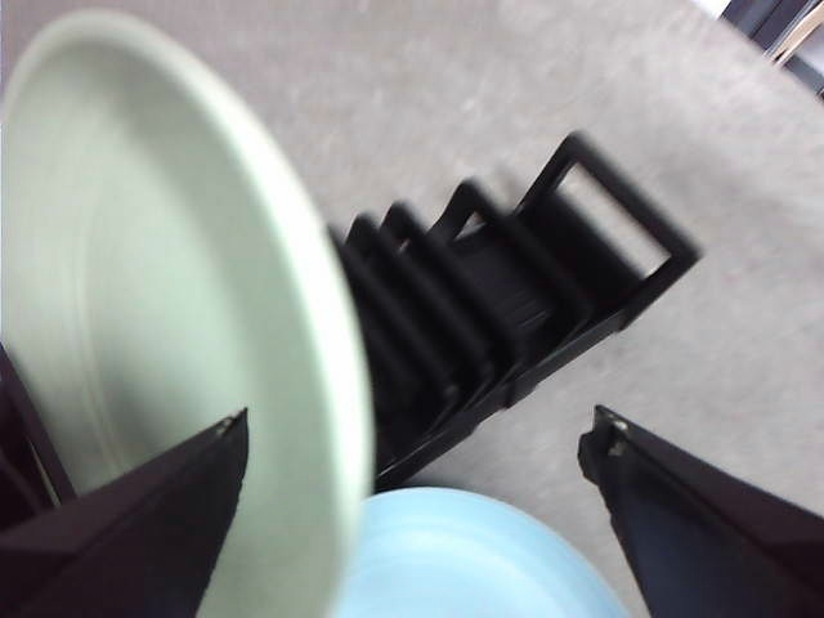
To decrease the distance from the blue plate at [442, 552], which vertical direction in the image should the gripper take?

Down.

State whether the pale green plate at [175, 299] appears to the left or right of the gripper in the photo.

Left.

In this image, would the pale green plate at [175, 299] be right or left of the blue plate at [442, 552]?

Left.

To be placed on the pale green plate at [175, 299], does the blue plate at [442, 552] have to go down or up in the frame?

Up.

